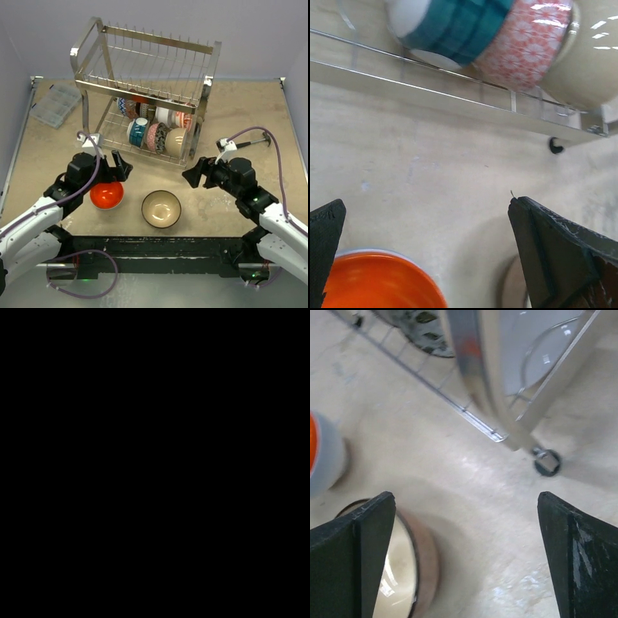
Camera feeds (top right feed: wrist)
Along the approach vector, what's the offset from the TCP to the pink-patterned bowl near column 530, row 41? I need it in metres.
roughly 0.110 m
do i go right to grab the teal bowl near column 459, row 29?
yes
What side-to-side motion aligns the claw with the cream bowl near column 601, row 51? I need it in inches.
right 5.3 in
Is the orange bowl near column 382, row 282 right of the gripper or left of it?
left
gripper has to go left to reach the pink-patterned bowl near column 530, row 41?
no
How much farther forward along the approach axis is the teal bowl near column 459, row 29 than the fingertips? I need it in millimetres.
roughly 94 mm
